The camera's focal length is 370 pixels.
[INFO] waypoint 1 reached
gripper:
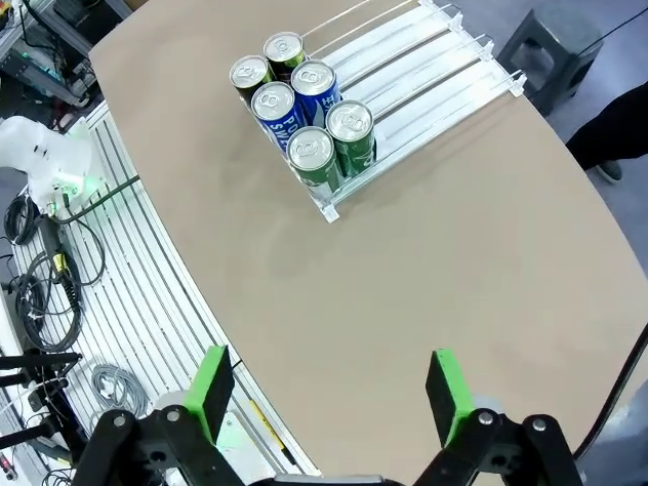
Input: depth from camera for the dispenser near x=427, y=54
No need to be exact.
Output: 0.53 m
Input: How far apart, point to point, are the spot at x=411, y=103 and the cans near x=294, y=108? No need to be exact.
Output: 0.21 m
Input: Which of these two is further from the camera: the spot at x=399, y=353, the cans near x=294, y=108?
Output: the spot at x=399, y=353
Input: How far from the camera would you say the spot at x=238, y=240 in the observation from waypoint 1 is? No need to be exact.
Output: 0.54 m
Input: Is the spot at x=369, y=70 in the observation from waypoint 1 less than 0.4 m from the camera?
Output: no
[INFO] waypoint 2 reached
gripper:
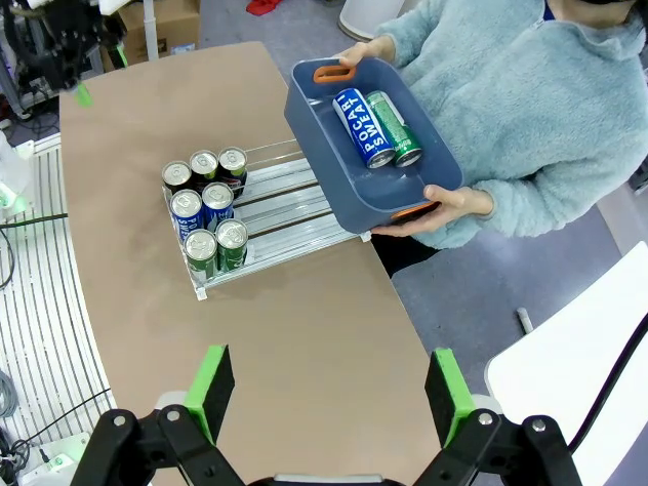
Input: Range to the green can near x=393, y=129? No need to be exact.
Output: 0.57 m
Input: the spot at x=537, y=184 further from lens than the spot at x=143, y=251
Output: no
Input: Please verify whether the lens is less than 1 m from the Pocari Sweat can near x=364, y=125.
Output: yes
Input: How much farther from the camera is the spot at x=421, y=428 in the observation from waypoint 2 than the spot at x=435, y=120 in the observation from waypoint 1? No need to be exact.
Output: 0.15 m
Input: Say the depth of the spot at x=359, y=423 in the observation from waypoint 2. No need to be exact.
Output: 0.63 m
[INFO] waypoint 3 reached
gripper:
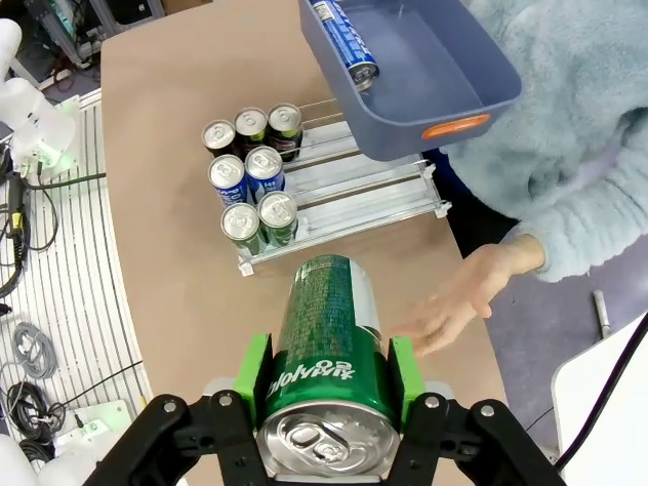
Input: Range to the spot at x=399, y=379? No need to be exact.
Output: 0.12 m
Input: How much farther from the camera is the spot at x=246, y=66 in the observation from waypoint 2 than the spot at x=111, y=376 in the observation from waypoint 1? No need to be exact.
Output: 0.24 m
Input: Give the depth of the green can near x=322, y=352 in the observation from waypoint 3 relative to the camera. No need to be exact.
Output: 0.12 m
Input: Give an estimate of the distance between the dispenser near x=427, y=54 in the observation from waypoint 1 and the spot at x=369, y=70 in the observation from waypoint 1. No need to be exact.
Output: 0.10 m
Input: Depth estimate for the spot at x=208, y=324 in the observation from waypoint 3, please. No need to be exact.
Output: 0.59 m
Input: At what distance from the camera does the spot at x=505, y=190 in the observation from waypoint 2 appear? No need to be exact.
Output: 0.54 m
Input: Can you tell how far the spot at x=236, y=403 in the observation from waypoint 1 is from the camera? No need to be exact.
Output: 0.64 m
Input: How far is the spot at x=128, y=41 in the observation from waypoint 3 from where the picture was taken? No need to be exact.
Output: 0.72 m
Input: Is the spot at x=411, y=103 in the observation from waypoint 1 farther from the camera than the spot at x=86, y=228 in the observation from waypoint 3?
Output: no
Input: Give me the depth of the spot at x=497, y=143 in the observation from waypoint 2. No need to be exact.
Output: 0.54 m
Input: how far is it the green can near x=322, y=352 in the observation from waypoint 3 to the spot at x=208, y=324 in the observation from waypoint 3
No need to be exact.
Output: 0.51 m
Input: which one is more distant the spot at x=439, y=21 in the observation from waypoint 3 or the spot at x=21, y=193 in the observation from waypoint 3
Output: the spot at x=21, y=193 in the observation from waypoint 3
